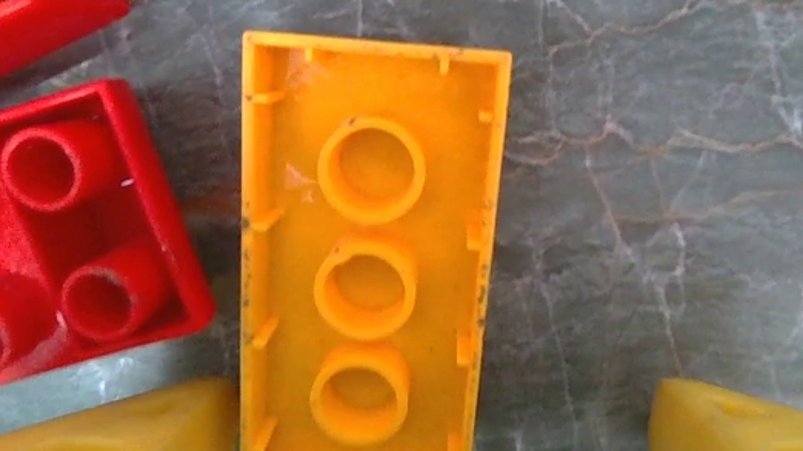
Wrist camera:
<question>Can you confirm the orange-yellow plastic brick at 365,279 lies to the right of the end effector?</question>
<answer>No</answer>
